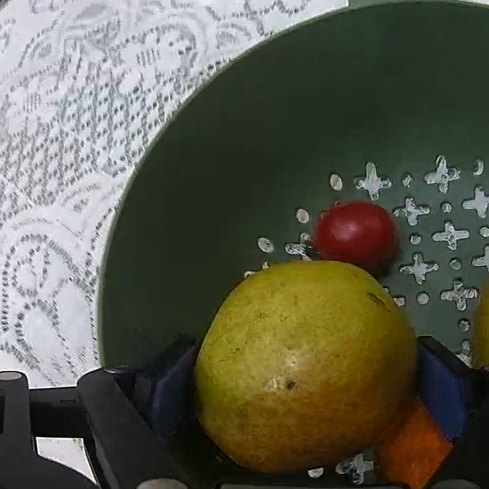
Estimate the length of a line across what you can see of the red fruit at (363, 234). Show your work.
True size ≈ 3.1 cm
Opposite edges: (319, 222), (396, 244)
Size in pixels = √((396 − 319)² + (244 − 222)²) = 80 px
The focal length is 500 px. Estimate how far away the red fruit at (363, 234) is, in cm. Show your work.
Depth = focal length × true size / size in pixels = 500 × 3.1 / 80 = 19.4 cm
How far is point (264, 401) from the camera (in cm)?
11.5
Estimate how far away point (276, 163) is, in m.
0.20
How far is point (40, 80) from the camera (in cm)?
29.4
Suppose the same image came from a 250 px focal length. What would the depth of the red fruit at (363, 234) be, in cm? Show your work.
Depth = focal length × true size / size in pixels = 250 × 3.1 / 80 = 9.7 cm
